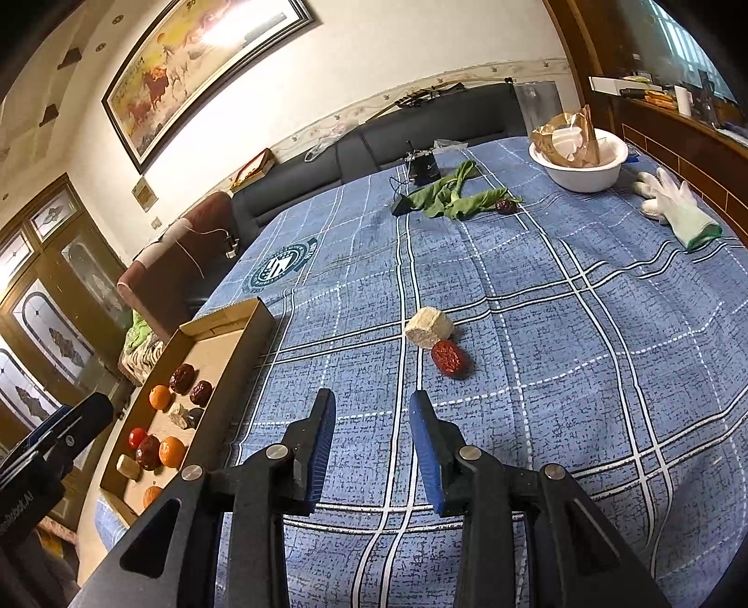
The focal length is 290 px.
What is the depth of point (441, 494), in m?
0.065
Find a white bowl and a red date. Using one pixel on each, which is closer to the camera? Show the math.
White bowl: pixel (564, 176), depth ~ 26.0 cm
Red date: pixel (448, 355), depth ~ 18.9 cm
Compare the depths: 18.9 < 26.0
Answer: red date
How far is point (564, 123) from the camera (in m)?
0.235
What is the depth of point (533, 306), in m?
0.201
